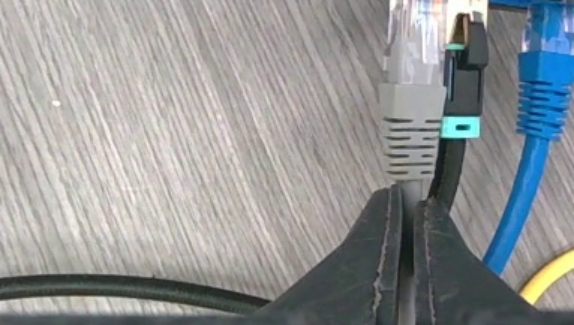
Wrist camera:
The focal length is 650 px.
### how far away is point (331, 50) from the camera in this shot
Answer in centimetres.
About 22.0 centimetres

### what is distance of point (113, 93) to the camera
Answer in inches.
About 8.6 inches

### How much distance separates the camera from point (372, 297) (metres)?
About 0.086 metres

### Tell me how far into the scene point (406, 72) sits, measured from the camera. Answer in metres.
About 0.136 metres

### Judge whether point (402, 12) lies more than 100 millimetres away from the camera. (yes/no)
Yes

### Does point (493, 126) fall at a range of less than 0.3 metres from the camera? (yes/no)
Yes

